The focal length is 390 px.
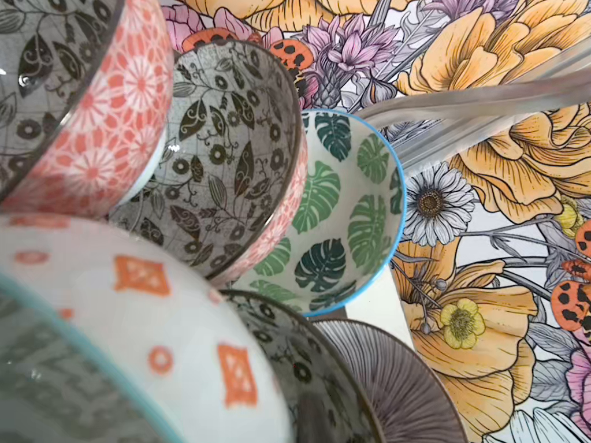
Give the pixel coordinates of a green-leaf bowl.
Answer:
[338,212]

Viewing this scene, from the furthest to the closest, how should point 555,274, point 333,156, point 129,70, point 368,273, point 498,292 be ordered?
point 498,292, point 555,274, point 333,156, point 368,273, point 129,70

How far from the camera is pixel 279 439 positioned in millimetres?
72

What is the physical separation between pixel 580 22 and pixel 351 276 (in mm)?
461

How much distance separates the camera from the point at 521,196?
53.4 centimetres

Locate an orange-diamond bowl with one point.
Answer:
[159,307]

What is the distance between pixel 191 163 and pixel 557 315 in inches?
19.04

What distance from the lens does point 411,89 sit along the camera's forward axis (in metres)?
0.503

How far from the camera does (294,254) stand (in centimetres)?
26.8

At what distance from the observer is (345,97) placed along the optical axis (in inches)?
19.26

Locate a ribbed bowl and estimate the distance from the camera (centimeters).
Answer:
(398, 398), 18.5 centimeters

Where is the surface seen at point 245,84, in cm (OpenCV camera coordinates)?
(-2.6, -6.7, 19.8)

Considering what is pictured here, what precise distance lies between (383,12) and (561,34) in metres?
0.255

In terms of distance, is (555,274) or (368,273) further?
(555,274)

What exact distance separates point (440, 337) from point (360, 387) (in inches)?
19.66

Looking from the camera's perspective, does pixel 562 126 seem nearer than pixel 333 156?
No

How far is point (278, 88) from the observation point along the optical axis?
6.88 inches

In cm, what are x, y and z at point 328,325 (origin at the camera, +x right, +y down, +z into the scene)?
(1.6, 4.8, 19.9)

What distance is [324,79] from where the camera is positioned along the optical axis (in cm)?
45.0

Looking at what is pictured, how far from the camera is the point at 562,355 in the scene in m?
0.483

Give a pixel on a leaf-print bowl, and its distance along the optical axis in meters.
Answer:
(8, 67), 0.159 meters
